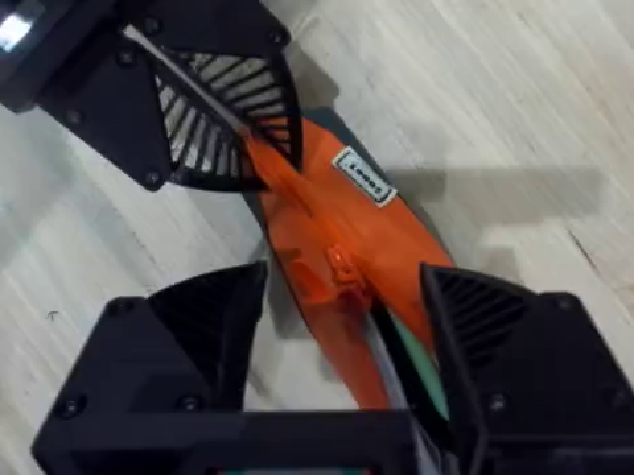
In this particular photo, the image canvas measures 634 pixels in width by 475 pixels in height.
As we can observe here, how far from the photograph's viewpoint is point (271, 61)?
0.197 meters

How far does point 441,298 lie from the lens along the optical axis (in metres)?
0.156

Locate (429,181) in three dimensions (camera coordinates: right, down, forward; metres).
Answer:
(0.071, -0.036, 0.302)

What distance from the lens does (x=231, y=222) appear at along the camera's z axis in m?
0.323

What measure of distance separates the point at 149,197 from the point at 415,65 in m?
0.193

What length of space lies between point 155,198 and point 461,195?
0.660 ft

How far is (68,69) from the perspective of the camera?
0.175m

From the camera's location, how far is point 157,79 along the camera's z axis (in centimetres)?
19.7

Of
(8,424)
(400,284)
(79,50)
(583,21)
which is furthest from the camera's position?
(8,424)

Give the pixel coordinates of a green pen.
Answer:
(419,363)

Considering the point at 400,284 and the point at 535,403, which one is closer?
the point at 535,403

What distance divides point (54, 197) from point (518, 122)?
1.015ft

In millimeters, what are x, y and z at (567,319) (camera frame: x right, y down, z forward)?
(69, 23, 131)

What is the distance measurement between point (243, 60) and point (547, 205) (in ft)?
0.669

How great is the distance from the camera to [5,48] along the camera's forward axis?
156mm

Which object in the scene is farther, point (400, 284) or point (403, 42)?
point (403, 42)

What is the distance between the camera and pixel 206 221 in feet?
1.065

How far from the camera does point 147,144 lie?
19.0 cm
